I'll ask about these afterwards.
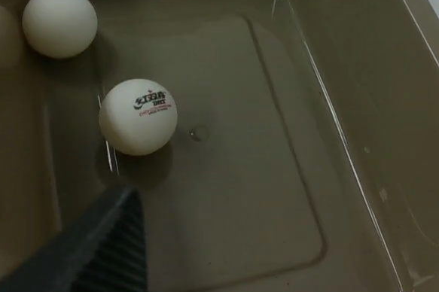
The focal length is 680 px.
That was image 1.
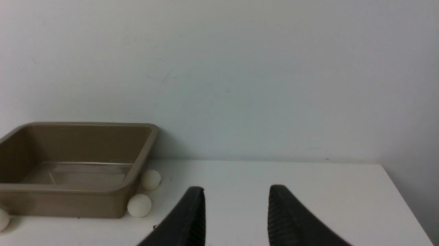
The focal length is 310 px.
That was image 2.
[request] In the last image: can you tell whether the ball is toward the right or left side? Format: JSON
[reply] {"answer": "left"}
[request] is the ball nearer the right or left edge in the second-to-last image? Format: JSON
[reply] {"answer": "left"}
